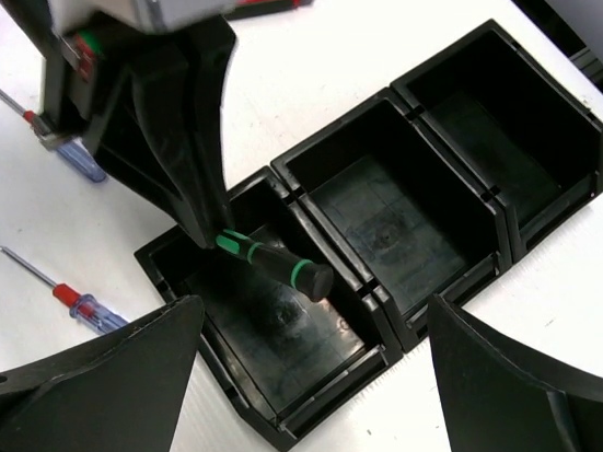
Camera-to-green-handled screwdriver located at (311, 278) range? 0.207 m
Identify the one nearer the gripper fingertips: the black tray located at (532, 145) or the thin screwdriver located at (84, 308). the thin screwdriver
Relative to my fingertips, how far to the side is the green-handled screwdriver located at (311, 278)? 0.004 m to the left
